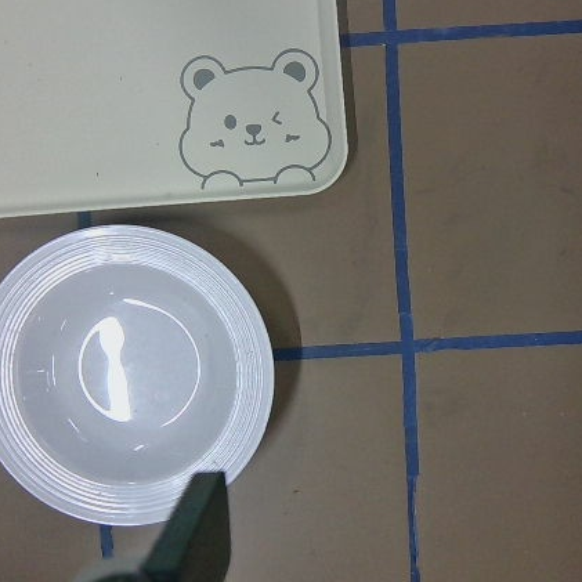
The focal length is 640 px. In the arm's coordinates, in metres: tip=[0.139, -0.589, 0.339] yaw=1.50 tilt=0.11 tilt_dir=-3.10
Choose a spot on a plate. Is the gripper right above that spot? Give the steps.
Plate: at (125, 361)
Spot straight below the gripper: (395, 333)
Offset right in the picture ≈ -0.209 m
Offset up in the picture ≈ -0.018 m
Picture right, in the arm's axes = (cos(yaw), sin(yaw)) = (cos(1.50), sin(1.50)) = (0.071, 0.997)
Picture up, in the arm's axes = (-sin(yaw), cos(yaw)) = (-0.997, 0.071)
Move = offset right * picture right + offset up * picture up = -0.209 * (0.071, 0.997) + (-0.018) * (-0.997, 0.071) = (0.003, -0.210) m
Goal = tip + move = (0.139, -0.589) + (0.003, -0.210) = (0.142, -0.799) m
Length of the move = sqrt(0.003^2 + (-0.210)^2) = 0.210 m
Lined up (within 0.02 m)? 0.210 >= 0.02, so no
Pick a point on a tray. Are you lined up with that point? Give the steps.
Tray: at (122, 62)
Spot straight below the gripper: (395, 333)
Offset right in the picture ≈ -0.204 m
Offset up in the picture ≈ 0.211 m
Picture right, in the arm's axes = (cos(yaw), sin(yaw)) = (cos(1.50), sin(1.50)) = (0.071, 0.997)
Picture up, in the arm's axes = (-sin(yaw), cos(yaw)) = (-0.997, 0.071)
Move = offset right * picture right + offset up * picture up = -0.204 * (0.071, 0.997) + 0.211 * (-0.997, 0.071) = (-0.225, -0.188) m
Goal = tip + move = (0.139, -0.589) + (-0.225, -0.188) = (-0.086, -0.777) m
Length of the move = sqrt((-0.225)^2 + (-0.188)^2) = 0.293 m
Lined up (within 0.02 m)? 0.293 >= 0.02, so no
